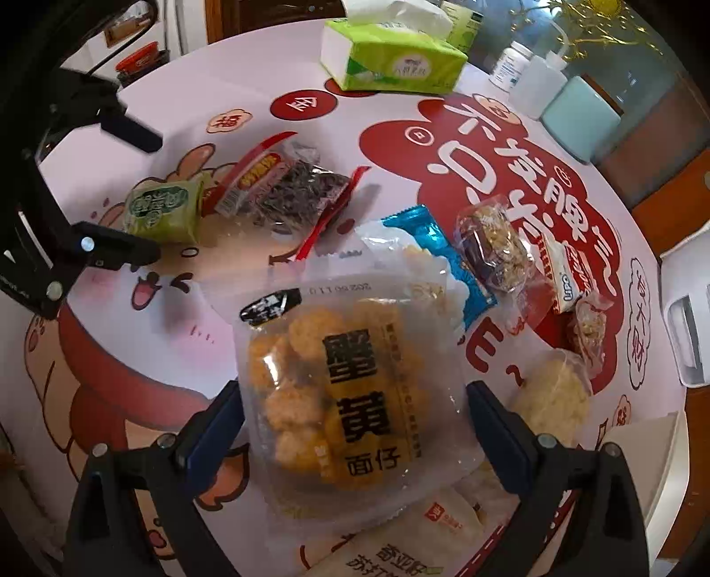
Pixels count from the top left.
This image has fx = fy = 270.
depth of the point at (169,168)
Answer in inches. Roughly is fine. 6 in.
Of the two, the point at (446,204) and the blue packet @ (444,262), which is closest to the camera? The blue packet @ (444,262).
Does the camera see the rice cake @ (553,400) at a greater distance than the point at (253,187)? No.
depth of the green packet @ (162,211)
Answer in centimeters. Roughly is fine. 12 cm.
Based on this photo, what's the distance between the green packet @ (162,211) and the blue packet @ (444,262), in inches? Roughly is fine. 6 in.
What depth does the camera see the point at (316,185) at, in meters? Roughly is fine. 0.13 m.
